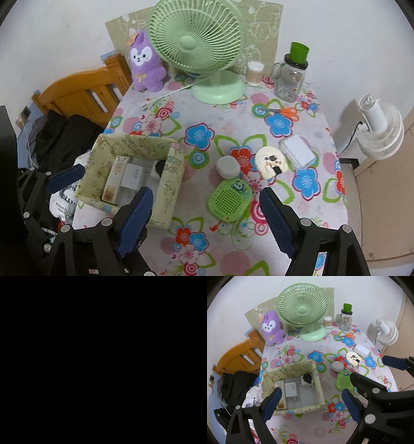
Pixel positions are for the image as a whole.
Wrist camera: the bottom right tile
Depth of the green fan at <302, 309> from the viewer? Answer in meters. 0.239
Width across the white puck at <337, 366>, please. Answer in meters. 0.053
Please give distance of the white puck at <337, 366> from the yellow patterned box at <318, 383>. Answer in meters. 0.140
